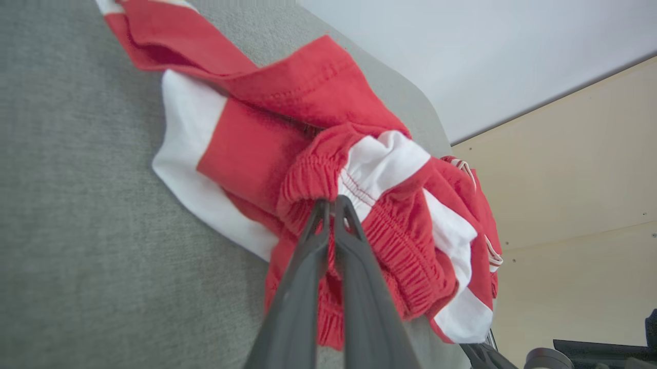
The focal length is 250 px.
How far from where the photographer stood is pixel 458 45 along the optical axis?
2.009 ft

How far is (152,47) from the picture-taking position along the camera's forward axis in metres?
0.10

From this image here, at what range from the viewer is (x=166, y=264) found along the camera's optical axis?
0.10 metres

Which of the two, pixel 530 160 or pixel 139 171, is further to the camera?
pixel 530 160

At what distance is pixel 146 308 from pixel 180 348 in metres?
0.02

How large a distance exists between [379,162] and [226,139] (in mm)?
63

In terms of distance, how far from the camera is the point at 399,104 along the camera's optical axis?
15.63 inches

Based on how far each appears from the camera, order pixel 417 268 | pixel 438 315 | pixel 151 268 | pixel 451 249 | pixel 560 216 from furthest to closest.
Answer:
pixel 560 216, pixel 438 315, pixel 451 249, pixel 417 268, pixel 151 268

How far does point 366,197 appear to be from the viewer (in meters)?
0.11

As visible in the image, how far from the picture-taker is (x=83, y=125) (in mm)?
93

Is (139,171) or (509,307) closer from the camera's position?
(139,171)

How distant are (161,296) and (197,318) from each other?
1.6 centimetres

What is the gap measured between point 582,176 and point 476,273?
1294 mm

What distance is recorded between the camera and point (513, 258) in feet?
3.88

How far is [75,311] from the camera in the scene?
0.245 feet

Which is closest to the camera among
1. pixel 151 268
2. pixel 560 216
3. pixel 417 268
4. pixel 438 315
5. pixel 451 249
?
pixel 151 268

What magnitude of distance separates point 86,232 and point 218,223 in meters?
0.04

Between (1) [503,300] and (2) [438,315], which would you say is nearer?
(2) [438,315]

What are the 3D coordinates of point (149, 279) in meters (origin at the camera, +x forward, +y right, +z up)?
(0.091, -0.067, -0.038)

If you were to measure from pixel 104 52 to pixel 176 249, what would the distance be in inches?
3.73

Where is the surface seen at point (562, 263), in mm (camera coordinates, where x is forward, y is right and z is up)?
(1056, 1025, -379)

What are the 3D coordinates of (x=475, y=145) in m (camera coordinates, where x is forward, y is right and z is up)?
(1.328, 0.783, 0.166)

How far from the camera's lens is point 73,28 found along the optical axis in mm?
102
